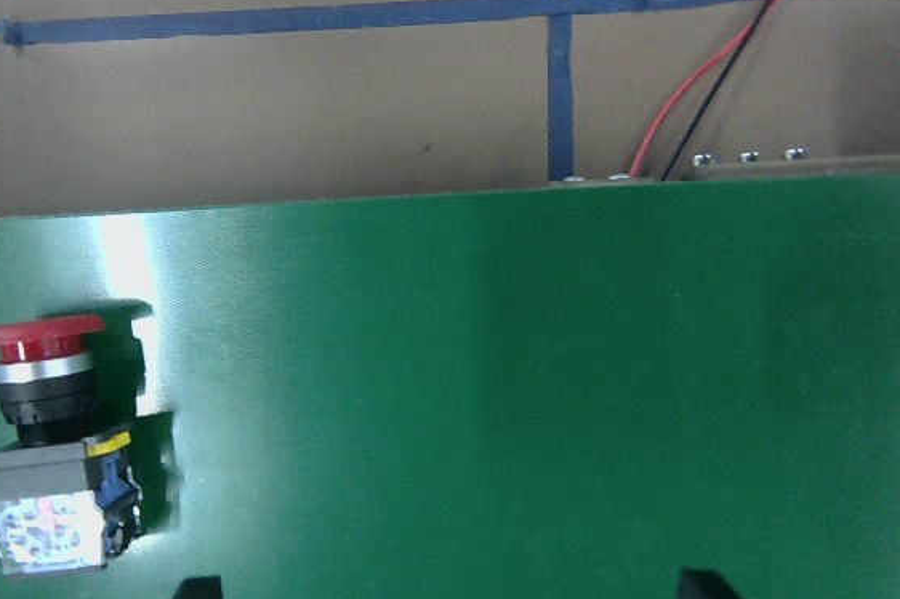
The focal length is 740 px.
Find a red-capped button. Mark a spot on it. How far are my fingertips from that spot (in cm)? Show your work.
Where the fingertips would meet: at (445, 590), depth: about 16.0 cm
Red-capped button: at (44, 338), depth: about 23.5 cm
Forward = object depth - fingertip depth = 23.5 - 16.0 = 7.5 cm
Right of the fingertips: about -12.1 cm
Down from the fingertips: about -5.2 cm
Total distance = sqrt(forward^2 + right^2 + down^2) = sqrt(7.5^2 + (-12.1)^2 + (-5.2)^2) = 15.2 cm
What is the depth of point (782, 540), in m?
0.231
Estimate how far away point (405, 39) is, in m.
0.309
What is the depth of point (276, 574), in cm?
24.6
